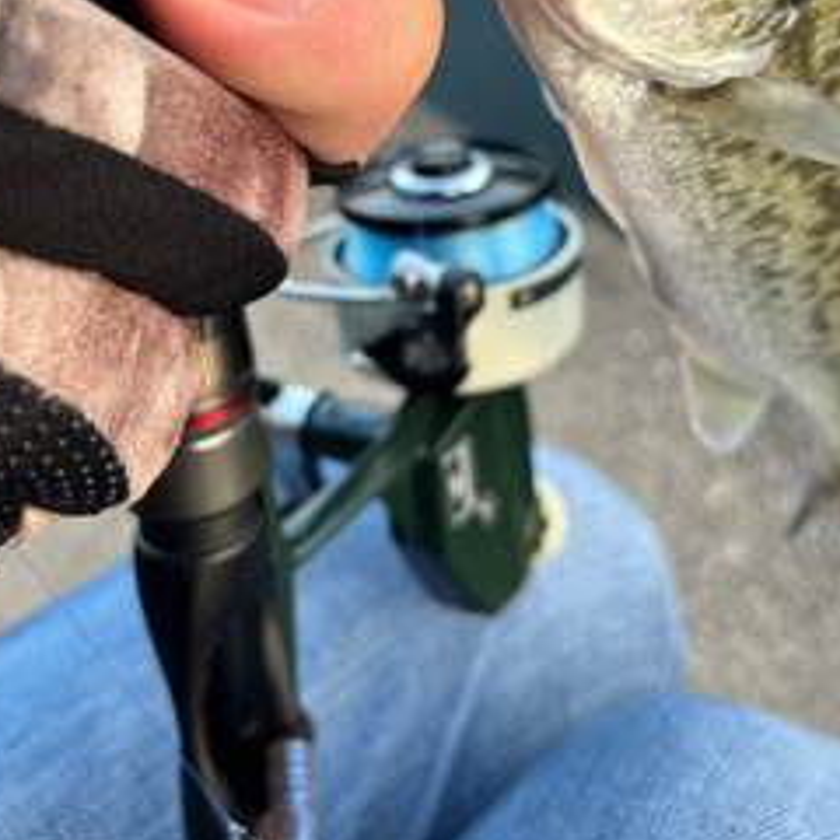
<question>Distance of the fishing reel near x=453, y=351 from the lens? No need to be exact.</question>
<answer>271 millimeters</answer>
<question>Distance of the blue reel spool near x=474, y=239 from camera < 160 millimeters? Write 1 for yes and 0 for no.</question>
<answer>0</answer>
<question>How far away does the fish sit from the point where this was shot? No need to be exact.</question>
<answer>201 millimeters</answer>
<question>Say the depth of pixel x=530, y=712. No need to be exact.</question>
<answer>266 millimeters</answer>
<question>Need depth of pixel x=782, y=446 from the camera. No need to be exact.</question>
<answer>426 millimeters</answer>
<question>More than 60 millimeters between the camera and pixel x=61, y=215? Write 1 for yes and 0 for no.</question>
<answer>1</answer>
<question>So how far is the fishing reel near x=453, y=351 from the fish near x=712, y=5? No need to be exact.</question>
<answer>95 millimeters</answer>
<question>What depth does the camera see pixel x=463, y=614 at? No need to be exact.</question>
<answer>280 millimeters</answer>
